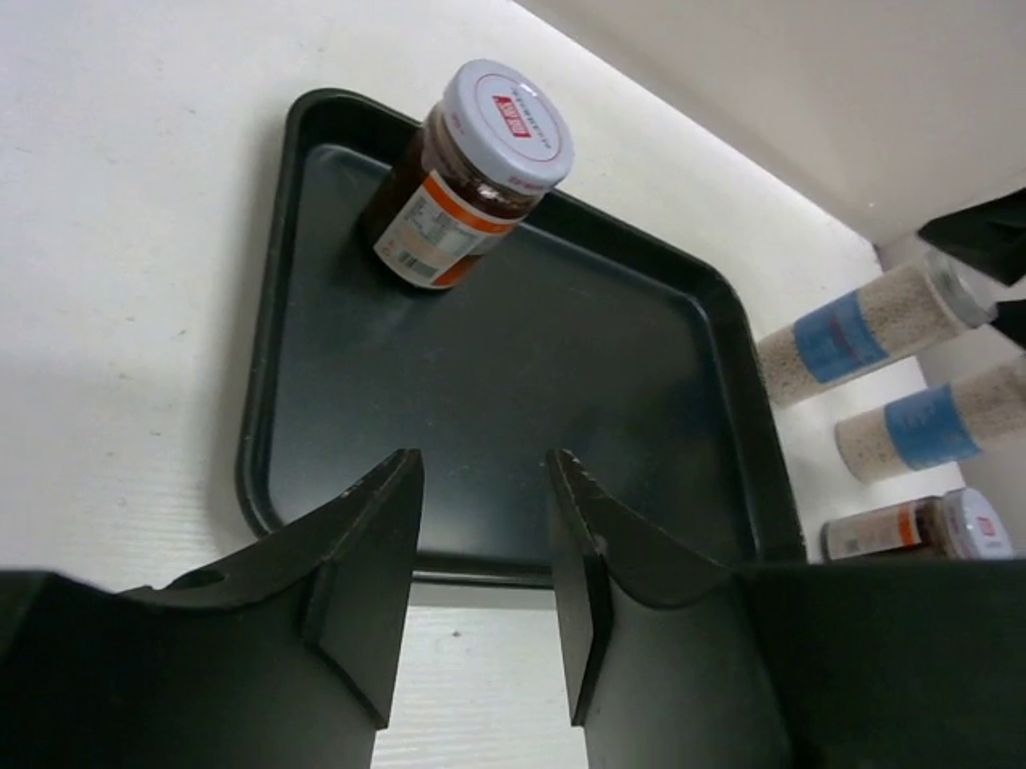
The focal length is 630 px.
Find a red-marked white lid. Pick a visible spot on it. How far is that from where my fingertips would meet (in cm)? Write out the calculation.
Where the fingertips would meet: at (481, 463), depth ~ 14.9 cm
Red-marked white lid: at (504, 124), depth ~ 25.2 cm
Ahead = object depth - fingertip depth = 25.2 - 14.9 = 10.3 cm
Right of the fingertips ~ 0.6 cm
Down from the fingertips ~ -12.6 cm
Distance = sqrt(ahead**2 + right**2 + down**2) = sqrt(10.3**2 + 0.6**2 + (-12.6)**2) = 16.3 cm
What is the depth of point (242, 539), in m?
0.225
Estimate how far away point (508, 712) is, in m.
0.259
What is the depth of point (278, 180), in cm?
26.8
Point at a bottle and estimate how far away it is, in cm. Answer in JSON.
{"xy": [956, 524], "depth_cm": 37.9}
